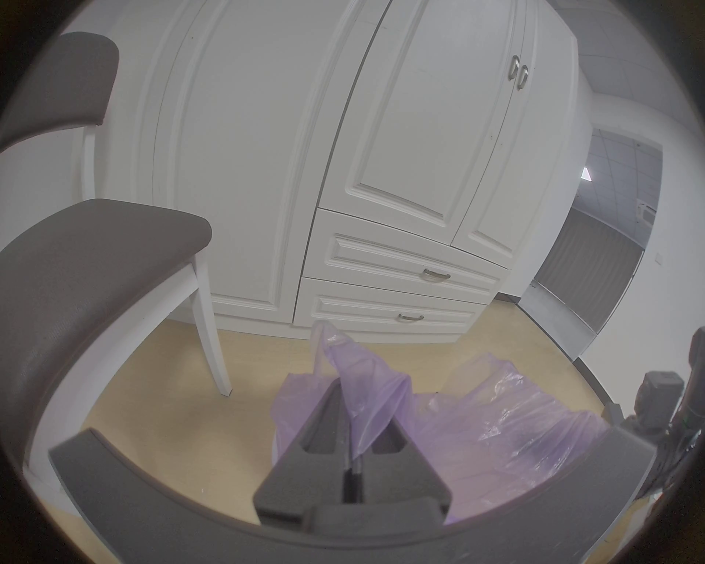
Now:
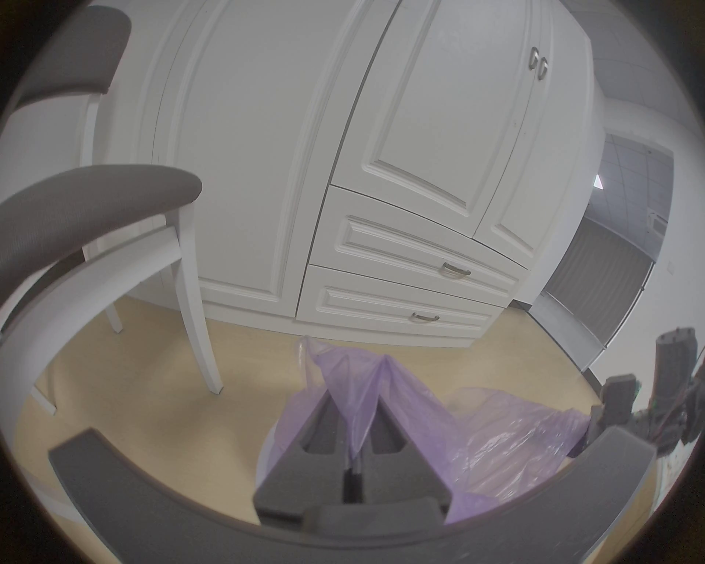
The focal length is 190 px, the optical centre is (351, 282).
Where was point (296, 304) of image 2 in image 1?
[293, 312]
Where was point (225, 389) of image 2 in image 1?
[233, 391]
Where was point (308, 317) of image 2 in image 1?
[304, 322]
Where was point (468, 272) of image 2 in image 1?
[448, 276]
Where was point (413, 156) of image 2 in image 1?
[392, 177]
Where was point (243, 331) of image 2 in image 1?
[245, 338]
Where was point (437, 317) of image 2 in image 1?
[422, 317]
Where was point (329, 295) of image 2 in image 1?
[322, 302]
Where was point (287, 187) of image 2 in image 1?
[280, 211]
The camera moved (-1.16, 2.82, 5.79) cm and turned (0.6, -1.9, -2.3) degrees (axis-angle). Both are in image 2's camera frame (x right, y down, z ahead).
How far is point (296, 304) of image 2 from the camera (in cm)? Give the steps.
In image 1: (293, 312)
Lens distortion: small
With the camera's turn undone = (293, 312) rotated by (-0.6, 1.9, 2.3) degrees = (299, 312)
Disparity in y = 312 - 304 = 8 px, too small to triangulate
Depth by eye ~ 50.1 cm
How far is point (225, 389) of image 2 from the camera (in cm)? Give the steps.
In image 1: (233, 391)
Lens distortion: too large to triangulate
Depth by eye ~ 36.0 cm
